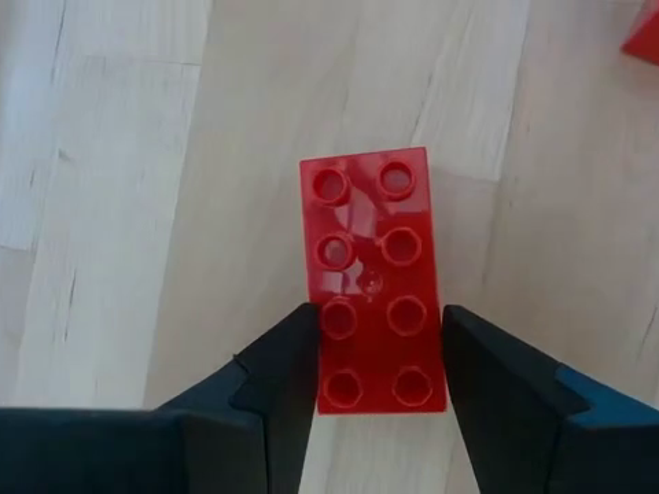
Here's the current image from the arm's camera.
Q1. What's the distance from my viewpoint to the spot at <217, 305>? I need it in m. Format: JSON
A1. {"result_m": 0.112}

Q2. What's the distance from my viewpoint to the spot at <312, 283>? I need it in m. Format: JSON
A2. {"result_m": 0.098}

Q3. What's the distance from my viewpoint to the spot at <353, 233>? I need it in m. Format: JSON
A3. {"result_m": 0.096}

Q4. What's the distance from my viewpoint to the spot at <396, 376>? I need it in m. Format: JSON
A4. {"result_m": 0.093}

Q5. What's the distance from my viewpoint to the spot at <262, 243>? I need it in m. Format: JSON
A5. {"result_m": 0.109}

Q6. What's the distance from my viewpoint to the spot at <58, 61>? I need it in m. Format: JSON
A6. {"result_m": 0.114}

